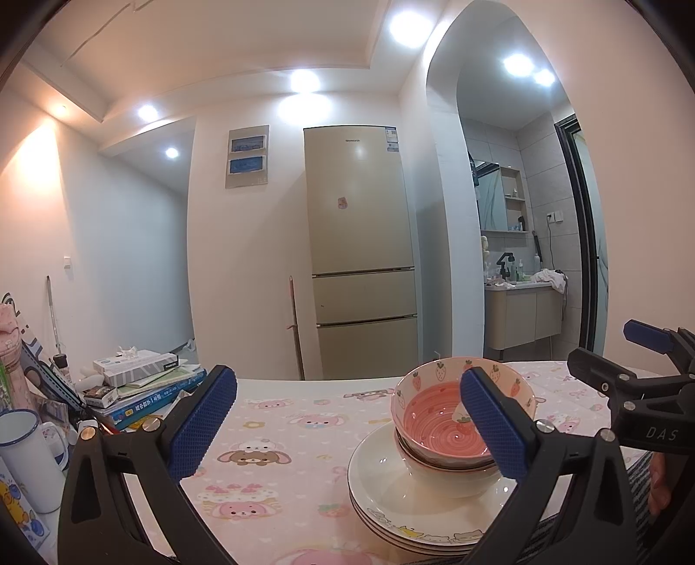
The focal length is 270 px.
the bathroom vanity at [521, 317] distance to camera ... 1495 mm.
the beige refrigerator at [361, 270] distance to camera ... 1301 mm.
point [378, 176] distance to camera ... 1293 mm.
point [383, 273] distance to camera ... 1313 mm.
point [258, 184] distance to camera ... 1703 mm.
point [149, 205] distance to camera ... 2562 mm.
